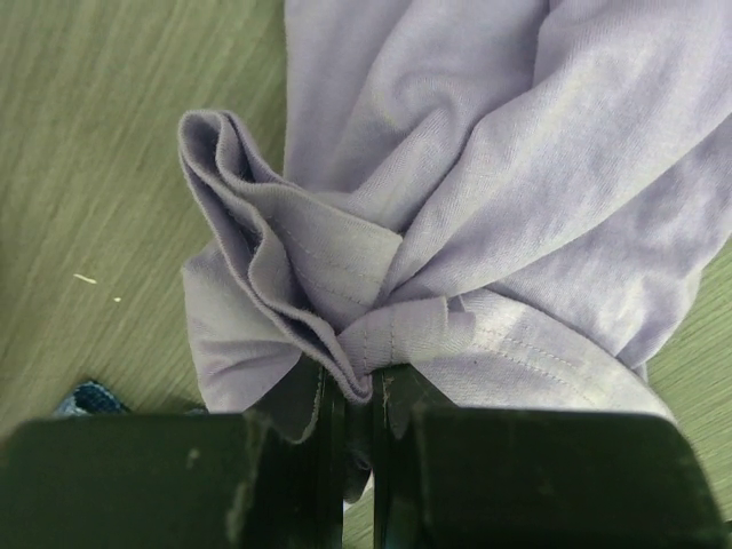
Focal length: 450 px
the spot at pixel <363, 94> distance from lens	0.134 m
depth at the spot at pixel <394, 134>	0.131 m
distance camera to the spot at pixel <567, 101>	0.122 m
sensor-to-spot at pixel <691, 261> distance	0.152 m
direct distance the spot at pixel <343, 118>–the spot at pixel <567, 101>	0.065 m
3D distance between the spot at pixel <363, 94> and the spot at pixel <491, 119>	0.039 m
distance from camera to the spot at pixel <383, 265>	0.123 m
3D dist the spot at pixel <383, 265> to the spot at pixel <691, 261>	0.110 m
